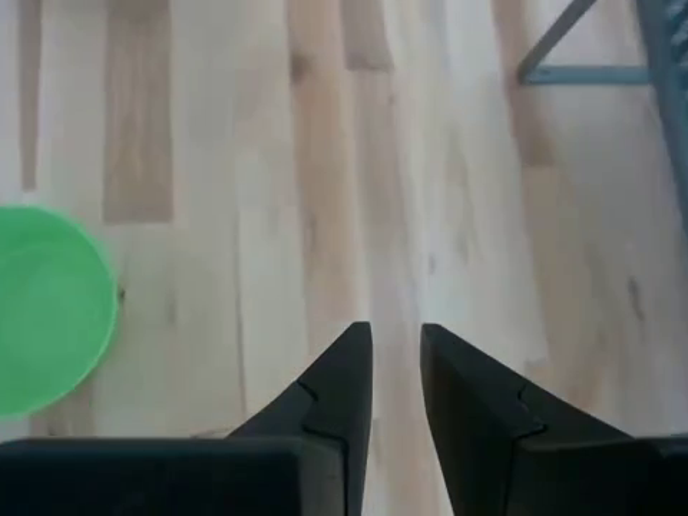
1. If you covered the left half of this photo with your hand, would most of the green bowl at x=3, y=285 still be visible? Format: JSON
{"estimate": "no"}
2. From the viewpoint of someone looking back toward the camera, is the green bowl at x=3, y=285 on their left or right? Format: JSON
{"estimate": "right"}
